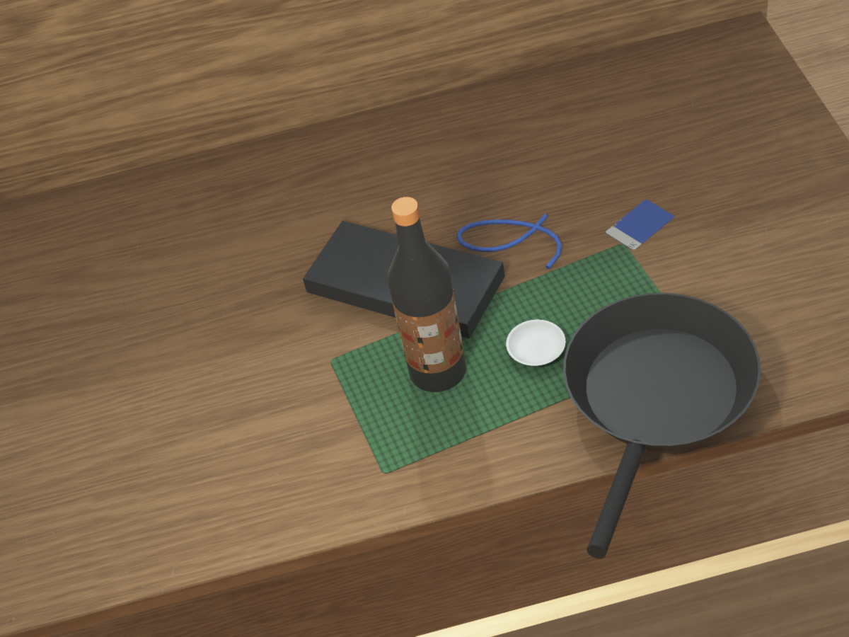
the depth at the spot at (658,321)?
A. 27 feet
B. 9 feet
C. 16 feet
D. 6 feet
D
How much distance lies between the bottle at (424,305) and the pan at (657,381), point to point?
A. 2 feet
B. 1 foot
B
What's the as-the-crow-flies distance from the spot at (472,306) to the spot at (664,422)? Round it.
1 foot
